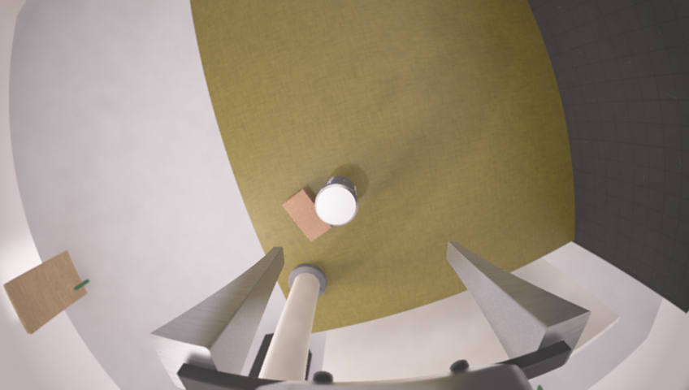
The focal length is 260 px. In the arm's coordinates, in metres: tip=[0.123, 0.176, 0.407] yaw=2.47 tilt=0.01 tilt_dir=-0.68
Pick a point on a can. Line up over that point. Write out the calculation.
Can: pixel (337, 201)
Going straight down, the gripper lands at: (355, 171)
Gap right in the picture ≈ -0.033 m
Gap up in the picture ≈ -0.037 m
Picture right, in the arm's axes = (cos(yaw), sin(yaw)) = (cos(2.47), sin(2.47)) = (-0.783, 0.622)
Picture up, in the arm's axes = (-sin(yaw), cos(yaw)) = (-0.622, -0.783)
Move = gap right × picture right + gap up × picture up = -0.033 × (-0.783, 0.622) + (-0.037) × (-0.622, -0.783) = (0.049, 0.008) m
Target = tip + move = (0.123, 0.176) + (0.049, 0.008) = (0.172, 0.184) m
Distance to move = √(0.049² + 0.008²) = 0.050 m
Lined up before the move (within 0.02 m)? 0.050 ≥ 0.02, so no
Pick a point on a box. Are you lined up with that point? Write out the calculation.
Box: pixel (305, 214)
Going straight down, the gripper lands at: (355, 171)
Gap right in the picture ≈ -0.103 m
Gap up in the picture ≈ -0.082 m
Picture right, in the arm's axes = (cos(yaw), sin(yaw)) = (cos(2.47), sin(2.47)) = (-0.783, 0.622)
Picture up, in the arm's axes = (-sin(yaw), cos(yaw)) = (-0.622, -0.783)
Move = gap right × picture right + gap up × picture up = -0.103 × (-0.783, 0.622) + (-0.082) × (-0.622, -0.783) = (0.132, 0.000) m
Target = tip + move = (0.123, 0.176) + (0.132, 0.000) = (0.255, 0.176) m
Distance to move = √(0.132² + 0.000²) = 0.132 m
Lined up (within 0.02 m)? 0.132 ≥ 0.02, so no
